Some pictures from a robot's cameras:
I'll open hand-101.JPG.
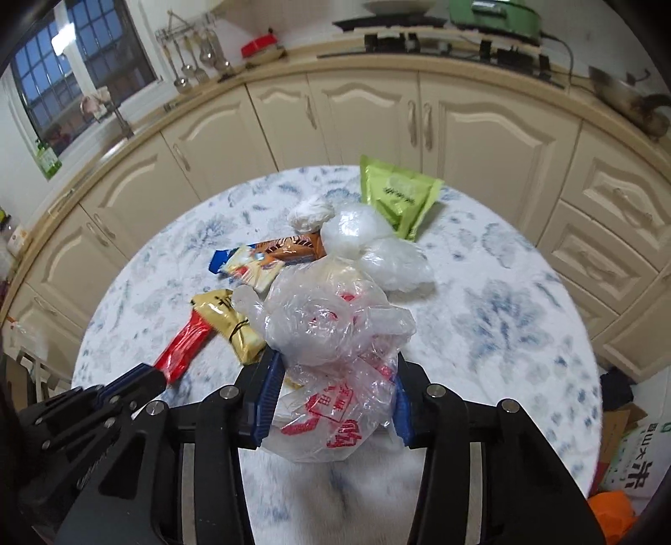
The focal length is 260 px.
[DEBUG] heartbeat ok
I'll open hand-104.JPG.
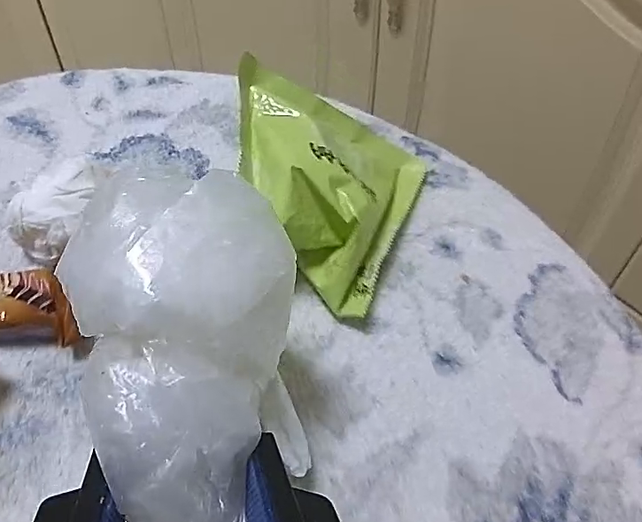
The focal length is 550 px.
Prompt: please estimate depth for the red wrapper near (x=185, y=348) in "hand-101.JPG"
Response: Somewhere near 18.5 cm.

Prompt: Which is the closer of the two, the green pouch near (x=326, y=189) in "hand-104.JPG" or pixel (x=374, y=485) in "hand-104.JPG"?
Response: Pixel (x=374, y=485) in "hand-104.JPG".

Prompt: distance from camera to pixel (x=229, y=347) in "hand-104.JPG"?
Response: 10.8 cm, roughly.

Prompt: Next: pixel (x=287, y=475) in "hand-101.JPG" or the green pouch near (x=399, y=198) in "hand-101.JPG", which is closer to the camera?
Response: That would be pixel (x=287, y=475) in "hand-101.JPG".

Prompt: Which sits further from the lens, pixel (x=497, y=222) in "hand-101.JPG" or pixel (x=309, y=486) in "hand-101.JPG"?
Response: The farther one is pixel (x=497, y=222) in "hand-101.JPG".

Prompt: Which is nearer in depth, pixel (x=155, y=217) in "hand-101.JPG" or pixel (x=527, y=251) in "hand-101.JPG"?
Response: I'd say pixel (x=527, y=251) in "hand-101.JPG".

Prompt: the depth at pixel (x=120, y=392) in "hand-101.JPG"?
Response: Somewhere near 10.9 cm.

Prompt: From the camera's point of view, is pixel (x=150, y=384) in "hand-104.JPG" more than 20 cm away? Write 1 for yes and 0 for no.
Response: 0

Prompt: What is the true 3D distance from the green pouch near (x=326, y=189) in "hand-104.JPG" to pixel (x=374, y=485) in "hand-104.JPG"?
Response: I get 8.3 cm.

